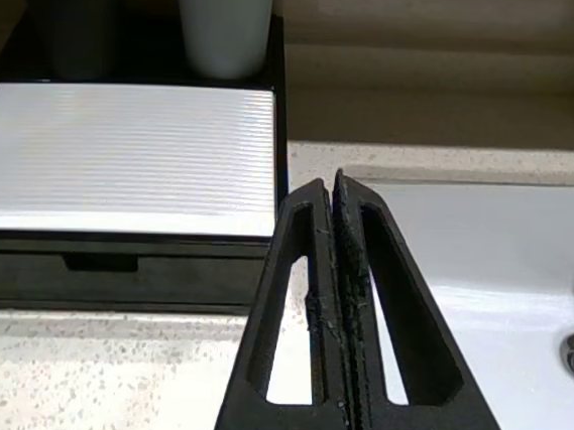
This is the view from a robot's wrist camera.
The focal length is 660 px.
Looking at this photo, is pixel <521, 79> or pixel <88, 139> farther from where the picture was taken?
pixel <521, 79>
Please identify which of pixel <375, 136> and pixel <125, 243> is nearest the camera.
pixel <125, 243>
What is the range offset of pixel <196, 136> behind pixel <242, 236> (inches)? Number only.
2.4
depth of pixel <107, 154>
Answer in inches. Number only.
16.3
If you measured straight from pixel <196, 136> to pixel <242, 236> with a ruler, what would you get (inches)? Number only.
3.7
